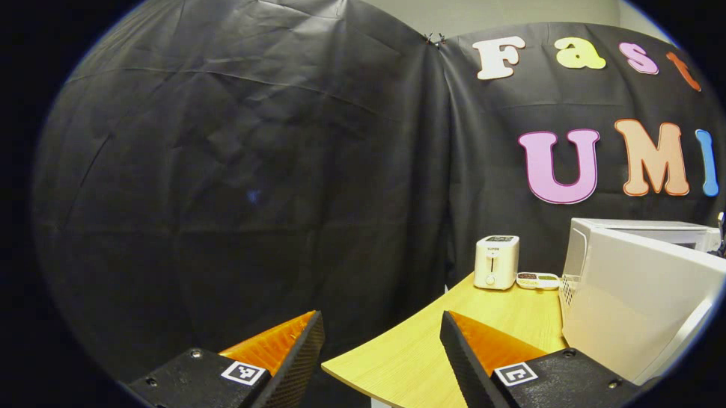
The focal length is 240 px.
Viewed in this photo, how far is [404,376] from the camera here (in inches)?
10.80

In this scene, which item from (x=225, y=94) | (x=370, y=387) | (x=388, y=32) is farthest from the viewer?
(x=388, y=32)

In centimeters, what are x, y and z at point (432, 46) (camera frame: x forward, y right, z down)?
(95.7, 34.0, -94.1)

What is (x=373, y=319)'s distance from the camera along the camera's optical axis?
67.5 centimetres

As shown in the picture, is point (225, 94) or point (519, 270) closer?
point (225, 94)

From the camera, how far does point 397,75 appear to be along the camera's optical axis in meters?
0.762

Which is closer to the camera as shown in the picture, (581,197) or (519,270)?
(581,197)

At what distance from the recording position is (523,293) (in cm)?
55.8

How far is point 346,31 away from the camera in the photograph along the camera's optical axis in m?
0.600

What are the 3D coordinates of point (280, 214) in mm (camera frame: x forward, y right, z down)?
(503, -182, 26)

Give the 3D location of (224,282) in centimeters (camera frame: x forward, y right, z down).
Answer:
(41.0, -29.0, 18.0)

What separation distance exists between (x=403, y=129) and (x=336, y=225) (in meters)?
0.441

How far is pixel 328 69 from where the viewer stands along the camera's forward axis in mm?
570

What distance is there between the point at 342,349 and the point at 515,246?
638mm

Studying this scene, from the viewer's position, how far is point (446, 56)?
3.196ft

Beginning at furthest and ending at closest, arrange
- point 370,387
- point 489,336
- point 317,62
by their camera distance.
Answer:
1. point 317,62
2. point 370,387
3. point 489,336

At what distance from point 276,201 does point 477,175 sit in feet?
2.563

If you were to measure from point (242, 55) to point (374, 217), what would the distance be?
0.618 metres

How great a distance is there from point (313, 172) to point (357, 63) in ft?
1.425

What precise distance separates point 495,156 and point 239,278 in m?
0.972

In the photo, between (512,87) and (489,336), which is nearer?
(489,336)

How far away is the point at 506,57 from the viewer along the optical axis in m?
0.740

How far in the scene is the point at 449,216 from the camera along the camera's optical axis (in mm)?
974
